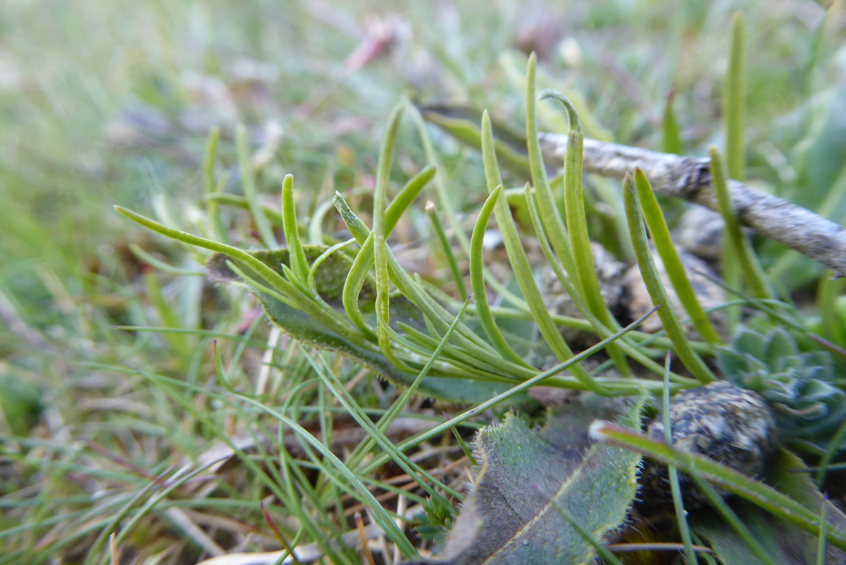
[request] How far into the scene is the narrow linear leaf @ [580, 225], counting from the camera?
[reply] About 4.6 centimetres.
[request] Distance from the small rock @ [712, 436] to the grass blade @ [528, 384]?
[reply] Around 1.6 centimetres.
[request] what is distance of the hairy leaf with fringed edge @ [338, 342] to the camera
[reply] Roughly 4.9 centimetres.
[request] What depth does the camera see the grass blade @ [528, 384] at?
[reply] Close to 4.3 centimetres.
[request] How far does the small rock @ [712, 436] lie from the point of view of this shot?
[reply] Estimated at 4.4 centimetres.
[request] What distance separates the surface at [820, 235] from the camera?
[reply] 4.5 centimetres or so.
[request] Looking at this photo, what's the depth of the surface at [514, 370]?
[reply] 4.8 centimetres or so.
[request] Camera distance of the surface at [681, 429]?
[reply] The surface at [681, 429] sits about 4.5 centimetres away.
